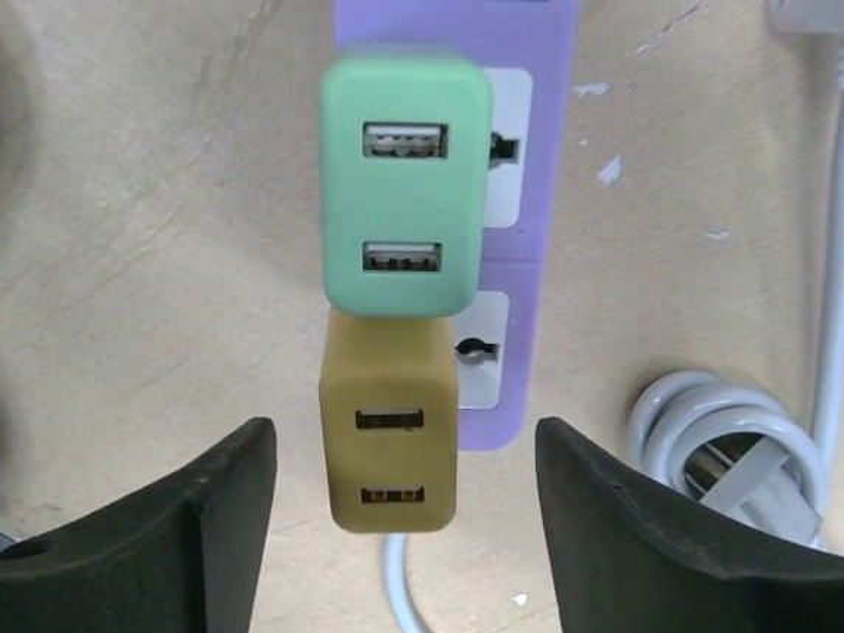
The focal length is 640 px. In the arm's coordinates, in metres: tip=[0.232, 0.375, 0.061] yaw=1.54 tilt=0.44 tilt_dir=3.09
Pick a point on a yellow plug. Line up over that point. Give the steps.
Yellow plug: pixel (390, 368)
Where the gripper would land: (406, 429)
Gap right in the image ≈ -0.002 m
Gap up in the image ≈ 0.030 m
Image right, in the arm's axes = (cos(yaw), sin(yaw)) = (cos(1.54), sin(1.54)) = (0.031, 1.000)
Image up, in the arm's axes = (-sin(yaw), cos(yaw)) = (-1.000, 0.031)
Move = gap right · image right + gap up · image up = -0.002 · (0.031, 1.000) + 0.030 · (-1.000, 0.031) = (-0.030, -0.001) m
New position = tip + move = (0.232, 0.375) + (-0.030, -0.001) = (0.202, 0.374) m
Distance to move = √((-0.030)² + (-0.001)²) = 0.030 m
Lined up to begin with (within 0.02 m)? 0.030 ≥ 0.02, so no
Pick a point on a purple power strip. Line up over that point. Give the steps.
Purple power strip: pixel (508, 33)
Where the gripper would land: (406, 429)
Gap right in the image ≈ 0.021 m
Gap up in the image ≈ 0.083 m
Image right, in the arm's axes = (cos(yaw), sin(yaw)) = (cos(1.54), sin(1.54)) = (0.031, 1.000)
Image up, in the arm's axes = (-sin(yaw), cos(yaw)) = (-1.000, 0.031)
Move = gap right · image right + gap up · image up = 0.021 · (0.031, 1.000) + 0.083 · (-1.000, 0.031) = (-0.082, 0.024) m
New position = tip + move = (0.232, 0.375) + (-0.082, 0.024) = (0.150, 0.399) m
Distance to move = √((-0.082)² + 0.024²) = 0.085 m
Lined up to begin with (within 0.02 m)? 0.085 ≥ 0.02, so no
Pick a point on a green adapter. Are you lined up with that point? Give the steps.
Green adapter: pixel (407, 99)
Where the gripper would land: (406, 429)
Gap right in the image ≈ 0.001 m
Gap up in the image ≈ 0.073 m
Image right, in the arm's axes = (cos(yaw), sin(yaw)) = (cos(1.54), sin(1.54)) = (0.031, 1.000)
Image up, in the arm's axes = (-sin(yaw), cos(yaw)) = (-1.000, 0.031)
Move = gap right · image right + gap up · image up = 0.001 · (0.031, 1.000) + 0.073 · (-1.000, 0.031) = (-0.073, 0.003) m
New position = tip + move = (0.232, 0.375) + (-0.073, 0.003) = (0.159, 0.378) m
Distance to move = √((-0.073)² + 0.003²) = 0.073 m
Lined up (within 0.02 m)? 0.073 ≥ 0.02, so no
